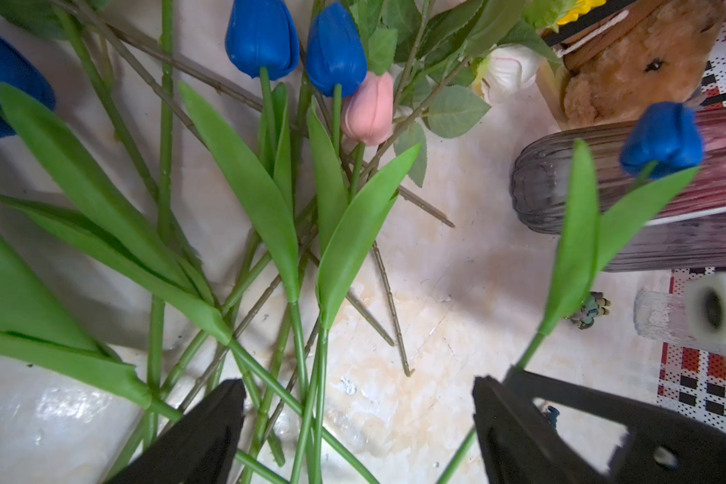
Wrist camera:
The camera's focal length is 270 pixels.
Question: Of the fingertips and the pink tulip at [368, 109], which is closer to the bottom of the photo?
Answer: the fingertips

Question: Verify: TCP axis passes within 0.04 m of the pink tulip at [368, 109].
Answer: no

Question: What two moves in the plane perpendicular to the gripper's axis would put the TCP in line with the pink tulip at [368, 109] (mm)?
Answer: 7 mm right and 79 mm up

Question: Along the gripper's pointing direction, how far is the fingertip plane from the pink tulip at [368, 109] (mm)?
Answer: around 120 mm

